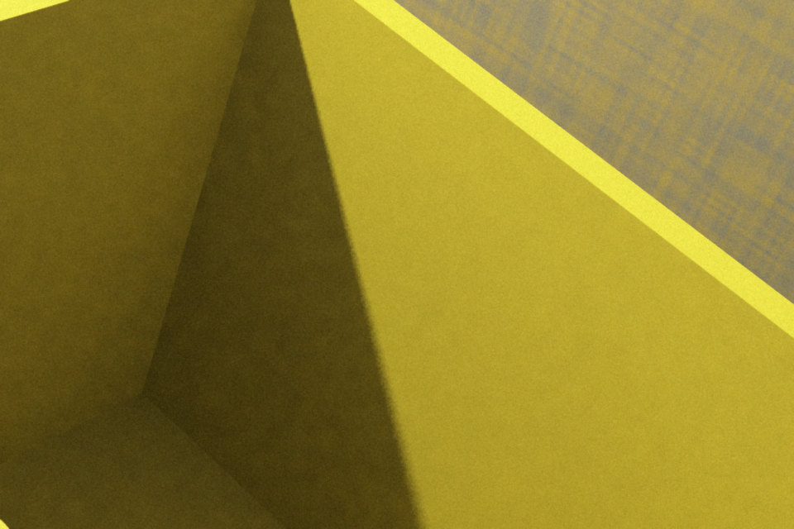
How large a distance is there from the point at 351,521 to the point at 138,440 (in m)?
0.075

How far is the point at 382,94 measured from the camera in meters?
0.473

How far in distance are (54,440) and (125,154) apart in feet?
0.358

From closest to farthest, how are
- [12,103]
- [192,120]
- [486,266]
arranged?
[12,103], [486,266], [192,120]

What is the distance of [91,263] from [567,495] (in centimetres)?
14.4

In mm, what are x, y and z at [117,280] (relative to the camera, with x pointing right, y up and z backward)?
(-79, -5, -528)

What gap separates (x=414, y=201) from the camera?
1.568 feet

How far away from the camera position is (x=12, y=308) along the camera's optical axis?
1.629 feet

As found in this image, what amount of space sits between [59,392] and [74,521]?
3.7 centimetres

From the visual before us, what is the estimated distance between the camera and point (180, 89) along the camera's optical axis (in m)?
0.491

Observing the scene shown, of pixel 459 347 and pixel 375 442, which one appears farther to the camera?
pixel 375 442

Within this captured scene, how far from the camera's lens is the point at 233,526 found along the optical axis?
1.810 ft

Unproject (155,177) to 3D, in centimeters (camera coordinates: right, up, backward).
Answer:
(-6.5, 2.4, -50.9)

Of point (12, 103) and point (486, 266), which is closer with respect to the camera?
point (12, 103)

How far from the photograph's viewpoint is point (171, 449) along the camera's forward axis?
56.8 cm

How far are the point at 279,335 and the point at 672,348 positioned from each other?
133 millimetres

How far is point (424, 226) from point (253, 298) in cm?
7.4

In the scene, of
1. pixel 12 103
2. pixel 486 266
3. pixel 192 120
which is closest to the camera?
pixel 12 103

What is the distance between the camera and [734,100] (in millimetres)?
906

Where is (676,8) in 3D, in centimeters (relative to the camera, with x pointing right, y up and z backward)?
(13.4, 12.3, -90.3)

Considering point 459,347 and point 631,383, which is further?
point 459,347

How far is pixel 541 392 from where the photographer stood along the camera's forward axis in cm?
47.1

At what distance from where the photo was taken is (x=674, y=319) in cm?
43.6
